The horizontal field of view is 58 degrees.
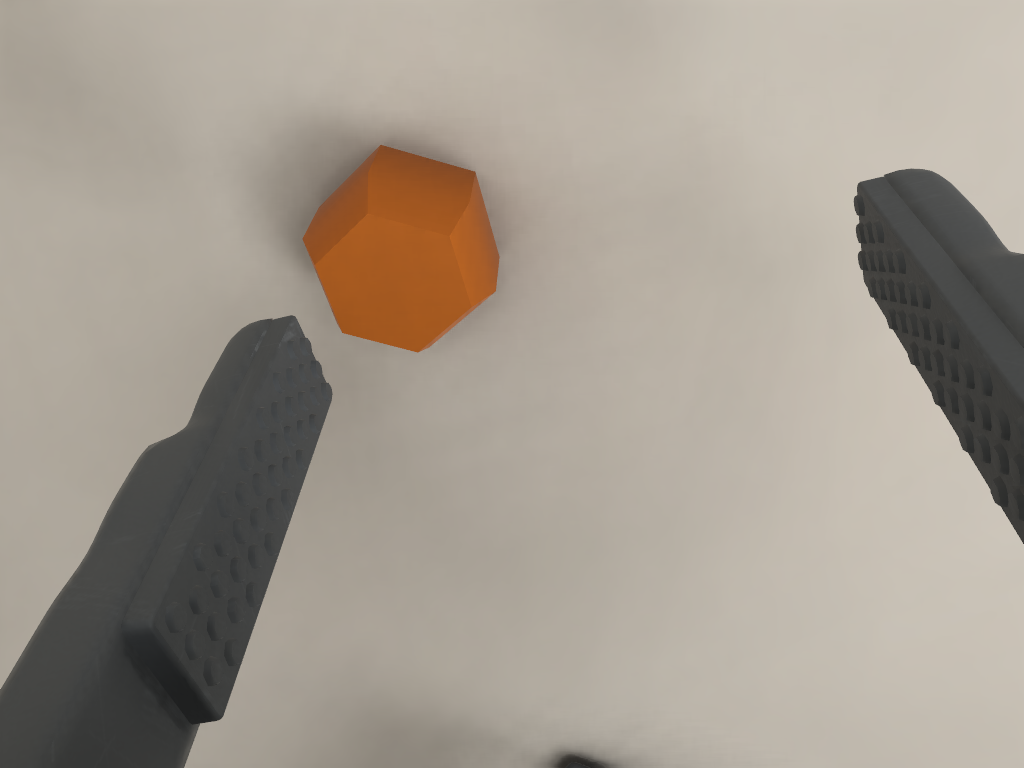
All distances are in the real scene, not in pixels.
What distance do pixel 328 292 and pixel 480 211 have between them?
3.2 cm

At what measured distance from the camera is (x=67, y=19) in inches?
6.21

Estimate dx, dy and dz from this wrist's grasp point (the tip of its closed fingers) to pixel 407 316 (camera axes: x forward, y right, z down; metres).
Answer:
(0.029, -0.028, 0.001)

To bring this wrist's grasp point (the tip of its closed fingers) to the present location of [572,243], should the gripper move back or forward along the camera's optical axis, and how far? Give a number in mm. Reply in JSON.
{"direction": "forward", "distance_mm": 44}

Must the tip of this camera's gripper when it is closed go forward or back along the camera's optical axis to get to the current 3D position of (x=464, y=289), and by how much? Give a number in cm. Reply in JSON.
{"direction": "forward", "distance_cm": 2.6}

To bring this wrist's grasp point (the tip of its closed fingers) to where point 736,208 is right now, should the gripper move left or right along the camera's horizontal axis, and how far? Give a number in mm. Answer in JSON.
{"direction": "right", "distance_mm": 33}

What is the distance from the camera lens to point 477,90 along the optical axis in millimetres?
162

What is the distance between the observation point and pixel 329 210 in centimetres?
16.2

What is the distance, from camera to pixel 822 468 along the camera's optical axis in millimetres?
207

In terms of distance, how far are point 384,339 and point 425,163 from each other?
0.033m

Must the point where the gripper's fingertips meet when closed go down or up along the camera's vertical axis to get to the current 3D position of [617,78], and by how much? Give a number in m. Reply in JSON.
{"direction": "up", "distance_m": 0.041}

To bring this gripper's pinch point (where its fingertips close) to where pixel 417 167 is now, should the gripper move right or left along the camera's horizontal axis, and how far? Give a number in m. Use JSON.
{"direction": "left", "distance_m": 0.026}

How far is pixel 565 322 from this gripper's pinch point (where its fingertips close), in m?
0.054

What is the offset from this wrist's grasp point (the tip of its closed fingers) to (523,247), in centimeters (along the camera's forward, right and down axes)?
(4.5, -0.7, -1.4)

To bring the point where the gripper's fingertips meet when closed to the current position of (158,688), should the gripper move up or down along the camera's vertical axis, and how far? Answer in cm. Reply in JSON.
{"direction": "down", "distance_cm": 4.3}

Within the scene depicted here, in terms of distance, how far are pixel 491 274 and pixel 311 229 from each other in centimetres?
3.3

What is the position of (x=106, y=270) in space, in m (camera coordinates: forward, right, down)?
(0.185, -0.082, -0.023)

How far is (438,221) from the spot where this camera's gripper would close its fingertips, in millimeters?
33

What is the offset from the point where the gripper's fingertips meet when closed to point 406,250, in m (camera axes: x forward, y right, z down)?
(0.022, -0.027, -0.010)

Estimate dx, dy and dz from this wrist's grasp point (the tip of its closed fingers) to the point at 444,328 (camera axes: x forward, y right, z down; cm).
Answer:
(3.0, -2.1, 0.3)
